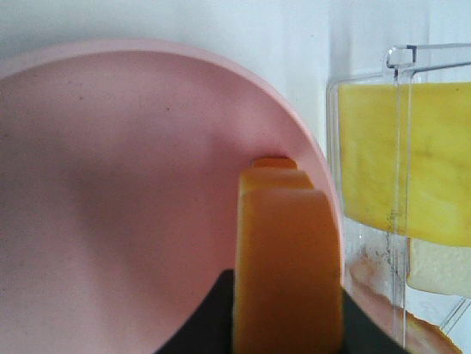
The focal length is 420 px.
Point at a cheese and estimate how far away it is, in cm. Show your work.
Pixel: (443, 202)
Endpoints: (414, 84), (414, 236)
Size in the image = 236 - 84 = 152 px
Physical size ≈ 7.8 cm
Depth = focal length · physical size / size in the image = 420 · 7.8 / 152 = 21.6 cm
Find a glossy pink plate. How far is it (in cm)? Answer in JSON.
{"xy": [129, 137], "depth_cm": 14.7}
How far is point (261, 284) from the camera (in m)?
0.078
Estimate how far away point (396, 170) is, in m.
0.222
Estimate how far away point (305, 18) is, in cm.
21.8
